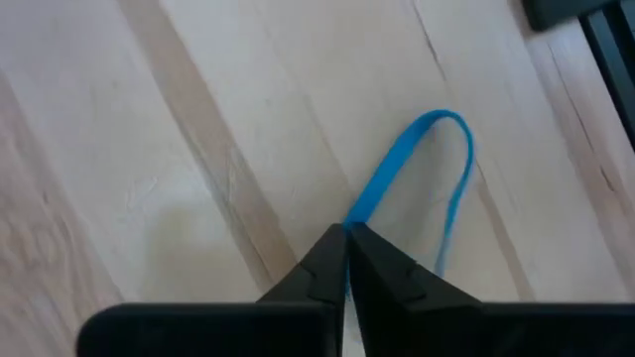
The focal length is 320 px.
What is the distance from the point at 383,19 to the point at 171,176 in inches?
3.49

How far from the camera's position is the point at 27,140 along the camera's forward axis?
106 mm

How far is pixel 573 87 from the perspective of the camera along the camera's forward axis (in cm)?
11.0

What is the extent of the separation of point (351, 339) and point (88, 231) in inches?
3.86

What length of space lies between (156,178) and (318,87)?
63mm

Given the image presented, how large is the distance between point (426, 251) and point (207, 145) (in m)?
0.084

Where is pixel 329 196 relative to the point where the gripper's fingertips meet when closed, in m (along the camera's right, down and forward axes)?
(-0.007, -0.014, 0.001)

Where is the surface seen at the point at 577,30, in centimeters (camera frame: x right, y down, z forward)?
(8.9, -5.2, 10.9)

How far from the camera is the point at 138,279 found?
11.0 centimetres

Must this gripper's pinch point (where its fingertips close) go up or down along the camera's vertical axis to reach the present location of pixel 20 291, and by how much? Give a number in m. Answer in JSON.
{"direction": "down", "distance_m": 0.018}

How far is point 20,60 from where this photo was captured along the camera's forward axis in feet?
0.343

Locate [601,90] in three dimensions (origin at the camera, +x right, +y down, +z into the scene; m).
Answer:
(0.098, -0.032, 0.111)

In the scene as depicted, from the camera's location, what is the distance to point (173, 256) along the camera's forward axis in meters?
0.110

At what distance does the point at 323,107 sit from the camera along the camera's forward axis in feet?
0.355

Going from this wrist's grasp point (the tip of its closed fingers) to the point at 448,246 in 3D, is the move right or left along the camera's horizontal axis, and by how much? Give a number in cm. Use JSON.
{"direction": "right", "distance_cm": 3.5}

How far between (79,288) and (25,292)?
0.060ft

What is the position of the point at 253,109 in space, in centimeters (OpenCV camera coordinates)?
(-2.2, -2.4, 10.8)

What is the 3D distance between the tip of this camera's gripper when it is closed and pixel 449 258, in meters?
0.037

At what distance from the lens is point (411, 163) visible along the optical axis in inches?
4.34

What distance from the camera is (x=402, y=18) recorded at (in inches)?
4.23

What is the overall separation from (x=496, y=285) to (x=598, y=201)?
0.047 metres

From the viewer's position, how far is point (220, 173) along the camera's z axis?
109mm
